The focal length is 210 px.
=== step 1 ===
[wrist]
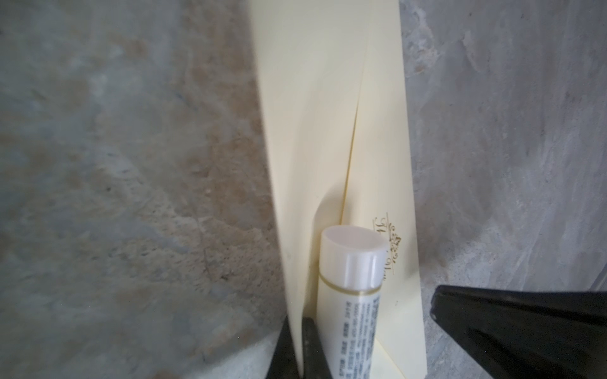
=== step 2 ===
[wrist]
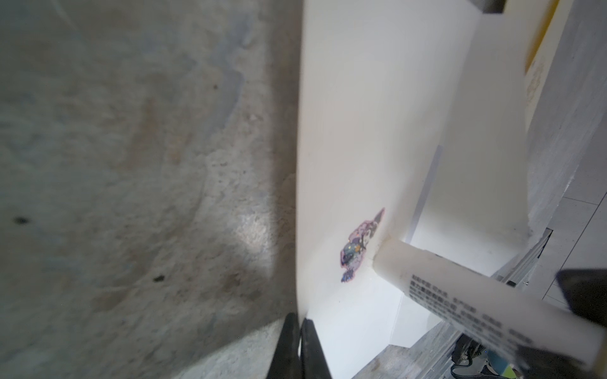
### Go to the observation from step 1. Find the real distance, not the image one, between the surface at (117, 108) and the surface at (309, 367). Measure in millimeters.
92 mm

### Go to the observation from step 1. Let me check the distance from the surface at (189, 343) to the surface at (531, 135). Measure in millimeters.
256 mm

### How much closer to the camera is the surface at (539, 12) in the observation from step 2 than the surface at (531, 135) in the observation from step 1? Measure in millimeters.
50 mm

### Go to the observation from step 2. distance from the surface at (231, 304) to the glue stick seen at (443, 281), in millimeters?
93 mm

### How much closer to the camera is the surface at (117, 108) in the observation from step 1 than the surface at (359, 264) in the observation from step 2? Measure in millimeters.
53 mm

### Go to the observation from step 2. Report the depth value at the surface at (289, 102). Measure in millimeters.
65 mm

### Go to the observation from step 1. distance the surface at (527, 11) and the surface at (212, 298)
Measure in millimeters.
237 mm

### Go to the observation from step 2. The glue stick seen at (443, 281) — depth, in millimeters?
96 mm

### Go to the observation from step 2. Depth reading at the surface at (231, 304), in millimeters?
82 mm

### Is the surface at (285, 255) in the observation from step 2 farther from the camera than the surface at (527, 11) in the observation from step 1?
No

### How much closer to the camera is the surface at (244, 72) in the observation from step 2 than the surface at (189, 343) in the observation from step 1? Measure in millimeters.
26 mm

